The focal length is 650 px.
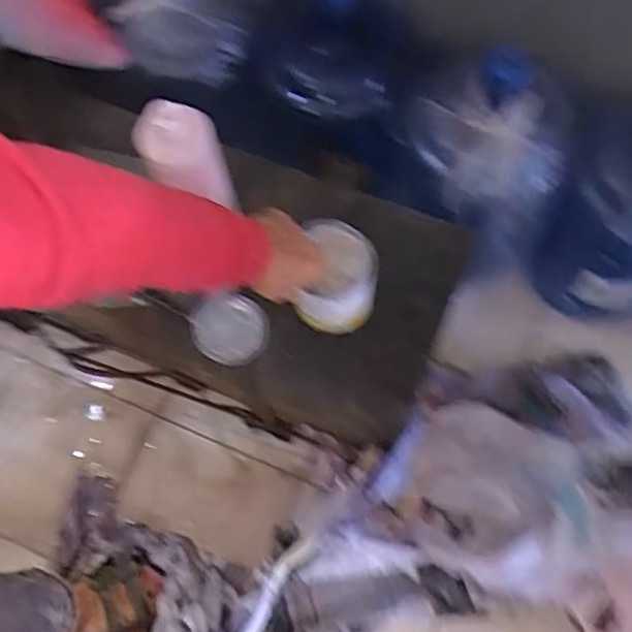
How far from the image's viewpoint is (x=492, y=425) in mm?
1088

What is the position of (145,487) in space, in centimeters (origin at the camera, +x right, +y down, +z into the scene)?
(-31.1, 31.3, 117.8)

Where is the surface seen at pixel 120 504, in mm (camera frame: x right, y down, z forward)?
(-354, 341, 1172)

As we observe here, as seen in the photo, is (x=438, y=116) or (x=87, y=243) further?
(x=438, y=116)

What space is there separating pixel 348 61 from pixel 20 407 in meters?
0.864

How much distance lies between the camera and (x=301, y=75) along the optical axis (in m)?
0.976

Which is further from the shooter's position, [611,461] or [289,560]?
[611,461]

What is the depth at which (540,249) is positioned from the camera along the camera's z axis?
105.0 cm

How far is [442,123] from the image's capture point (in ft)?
3.133

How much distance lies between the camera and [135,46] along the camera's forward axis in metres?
1.054

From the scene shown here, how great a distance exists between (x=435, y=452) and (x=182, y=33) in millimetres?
770

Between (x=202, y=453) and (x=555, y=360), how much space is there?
0.676 meters

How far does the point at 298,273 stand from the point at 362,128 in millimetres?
398

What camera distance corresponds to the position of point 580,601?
94.1cm

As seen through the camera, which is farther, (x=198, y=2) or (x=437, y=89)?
(x=437, y=89)

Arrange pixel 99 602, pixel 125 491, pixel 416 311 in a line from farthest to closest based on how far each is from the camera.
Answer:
pixel 125 491, pixel 99 602, pixel 416 311

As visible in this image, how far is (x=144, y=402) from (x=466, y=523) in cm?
61.2

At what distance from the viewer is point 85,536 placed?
1.094 meters

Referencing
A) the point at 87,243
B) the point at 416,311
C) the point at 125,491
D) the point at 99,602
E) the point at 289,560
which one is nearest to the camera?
the point at 87,243

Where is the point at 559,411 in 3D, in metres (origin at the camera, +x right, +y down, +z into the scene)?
(0.425, 0.167, 1.131)

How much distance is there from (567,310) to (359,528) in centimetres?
52.6

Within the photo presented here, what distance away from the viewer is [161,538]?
109.8cm

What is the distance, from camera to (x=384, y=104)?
1.005m
